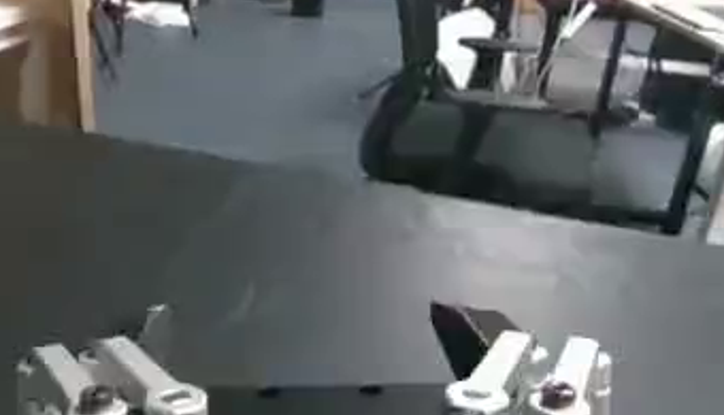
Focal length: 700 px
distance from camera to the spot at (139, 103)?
3.19 meters
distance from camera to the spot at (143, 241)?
0.48 meters
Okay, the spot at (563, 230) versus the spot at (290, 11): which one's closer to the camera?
the spot at (563, 230)
